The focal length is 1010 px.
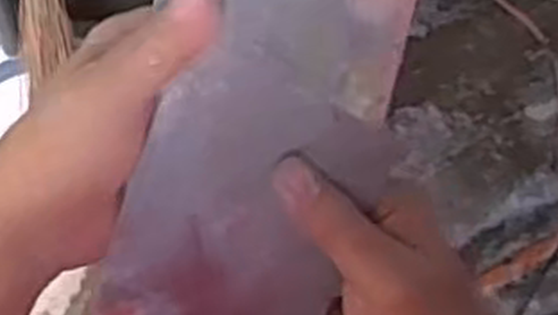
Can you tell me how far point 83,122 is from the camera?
358mm

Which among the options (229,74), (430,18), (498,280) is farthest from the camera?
(430,18)

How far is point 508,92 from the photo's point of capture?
6.072 ft

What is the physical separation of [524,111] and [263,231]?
4.828 ft

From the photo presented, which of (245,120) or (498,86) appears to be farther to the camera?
(498,86)

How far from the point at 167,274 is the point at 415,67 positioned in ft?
4.658

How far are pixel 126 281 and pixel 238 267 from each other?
0.156 ft

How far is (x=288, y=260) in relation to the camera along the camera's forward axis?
0.431 m

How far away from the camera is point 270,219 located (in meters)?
0.421

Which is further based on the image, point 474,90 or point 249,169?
point 474,90

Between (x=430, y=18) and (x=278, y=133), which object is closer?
(x=278, y=133)

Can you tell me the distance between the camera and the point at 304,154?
16.28 inches

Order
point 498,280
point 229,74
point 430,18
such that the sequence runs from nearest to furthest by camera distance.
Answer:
1. point 229,74
2. point 498,280
3. point 430,18

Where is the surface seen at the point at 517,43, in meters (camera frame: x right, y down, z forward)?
(0.415, -0.199, 1.817)

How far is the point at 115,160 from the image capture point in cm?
36.9

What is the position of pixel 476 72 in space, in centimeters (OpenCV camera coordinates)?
(35.7, -15.5, 188.6)

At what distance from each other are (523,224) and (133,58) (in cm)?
145.3

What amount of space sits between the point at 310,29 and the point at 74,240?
0.124m

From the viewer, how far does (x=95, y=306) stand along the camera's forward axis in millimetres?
425

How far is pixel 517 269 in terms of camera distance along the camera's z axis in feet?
5.600

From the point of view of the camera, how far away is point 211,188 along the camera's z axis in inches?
16.29

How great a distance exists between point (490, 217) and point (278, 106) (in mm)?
1367

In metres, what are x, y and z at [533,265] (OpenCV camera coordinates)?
(0.410, 0.174, 1.705)
